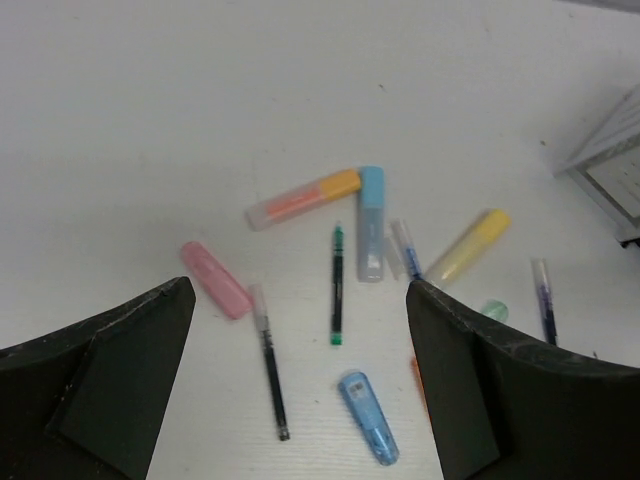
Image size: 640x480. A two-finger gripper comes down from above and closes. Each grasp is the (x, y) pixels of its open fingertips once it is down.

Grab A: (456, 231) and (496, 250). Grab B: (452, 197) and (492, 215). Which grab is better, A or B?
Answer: A

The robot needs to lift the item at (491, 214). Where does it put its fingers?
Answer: [[454, 232], [484, 264]]

